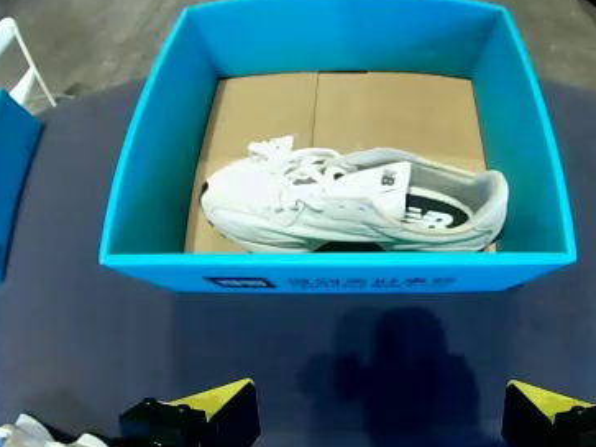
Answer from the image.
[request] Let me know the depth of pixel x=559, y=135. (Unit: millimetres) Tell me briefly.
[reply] Along the camera's viewing axis, pixel x=559, y=135 is 372 millimetres out.
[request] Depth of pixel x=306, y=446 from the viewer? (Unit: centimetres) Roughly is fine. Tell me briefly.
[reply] From the viewpoint of this photo, pixel x=306, y=446 is 30 centimetres away.
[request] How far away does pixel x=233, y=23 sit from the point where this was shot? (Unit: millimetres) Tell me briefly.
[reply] Relative to the camera, pixel x=233, y=23 sits at a depth of 362 millimetres.
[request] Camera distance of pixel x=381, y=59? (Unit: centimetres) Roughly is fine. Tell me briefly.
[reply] From the lens, pixel x=381, y=59 is about 41 centimetres away.
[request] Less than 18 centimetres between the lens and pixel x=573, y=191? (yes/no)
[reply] No
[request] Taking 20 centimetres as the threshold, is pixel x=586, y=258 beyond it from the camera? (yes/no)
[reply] Yes
